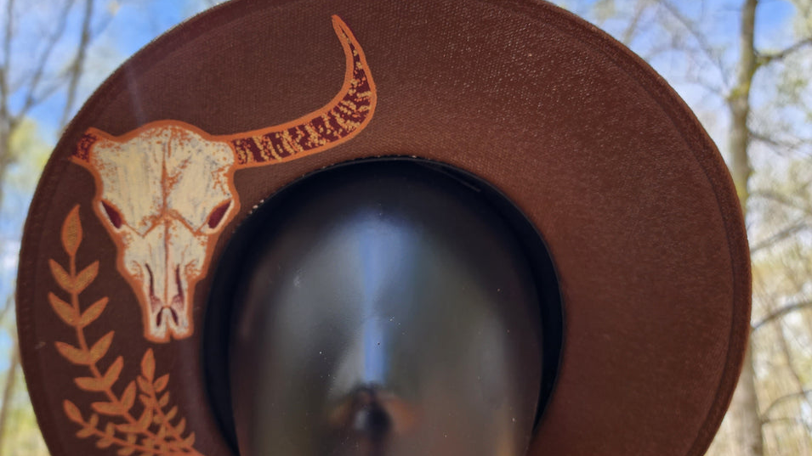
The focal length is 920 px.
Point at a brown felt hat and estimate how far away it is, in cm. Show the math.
Pixel: (348, 108)
Edge pixels: (18, 286), (742, 238)
Span in pixels = sqrt((742 - 18)**2 + (286 - 238)**2) = 726 px
Physical span ~ 36.0 cm
Distance = focal length * physical span / span in pixels = 920 * 36.0 / 726 = 45.6 cm
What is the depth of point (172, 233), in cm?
46.2
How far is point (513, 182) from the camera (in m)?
0.458
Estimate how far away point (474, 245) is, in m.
0.438
